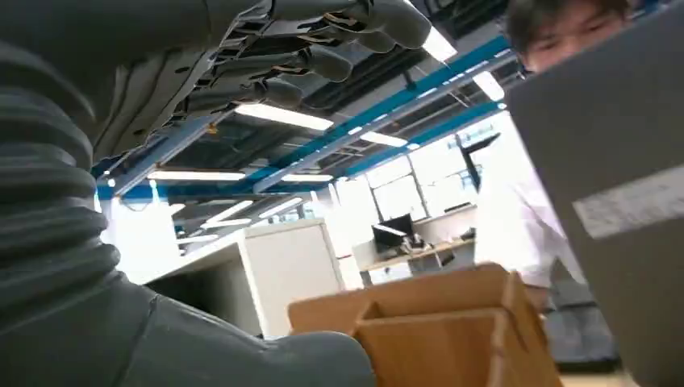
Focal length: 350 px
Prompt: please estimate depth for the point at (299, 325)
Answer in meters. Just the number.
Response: 0.281

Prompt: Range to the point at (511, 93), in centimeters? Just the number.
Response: 24.1

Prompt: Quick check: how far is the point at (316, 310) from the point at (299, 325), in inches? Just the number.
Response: 0.9

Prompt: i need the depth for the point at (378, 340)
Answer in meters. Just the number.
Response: 0.198

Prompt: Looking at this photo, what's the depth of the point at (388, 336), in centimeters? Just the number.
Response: 19.5

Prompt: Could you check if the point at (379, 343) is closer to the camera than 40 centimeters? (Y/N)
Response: Y

